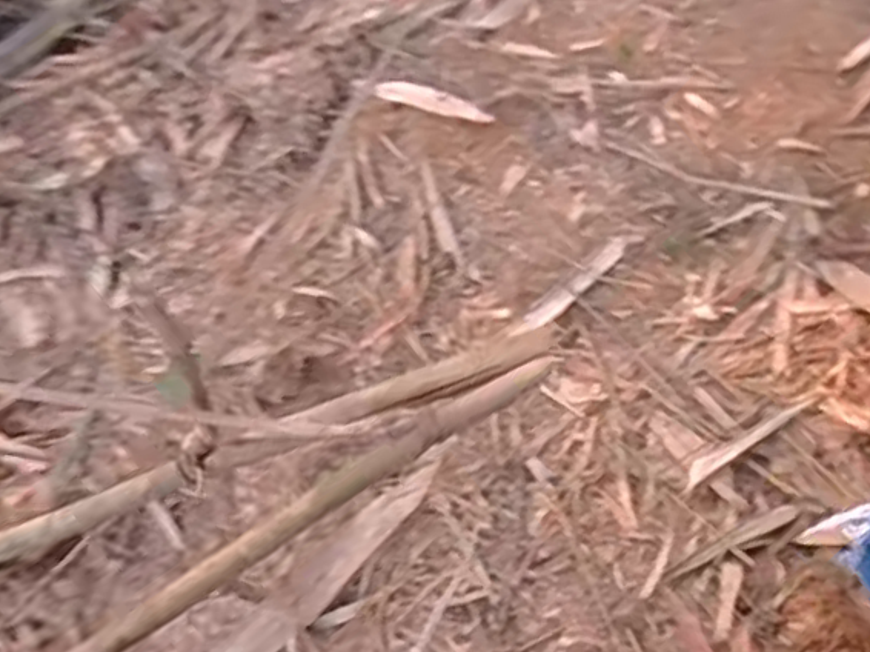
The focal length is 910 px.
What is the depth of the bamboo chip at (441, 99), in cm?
108.8
